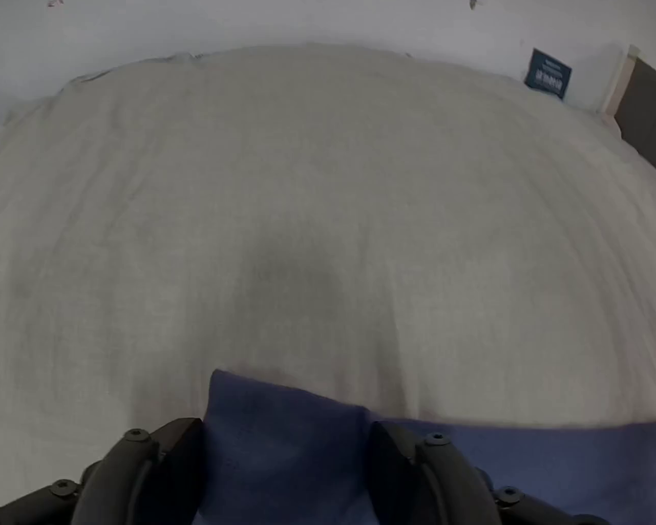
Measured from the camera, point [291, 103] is twenty-three centimetres away.
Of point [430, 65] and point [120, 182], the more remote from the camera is point [430, 65].
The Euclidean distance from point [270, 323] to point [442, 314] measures seven centimetres.
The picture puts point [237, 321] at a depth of eleven centimetres.
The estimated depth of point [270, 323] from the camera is eleven centimetres.
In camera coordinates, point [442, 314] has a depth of twelve centimetres.
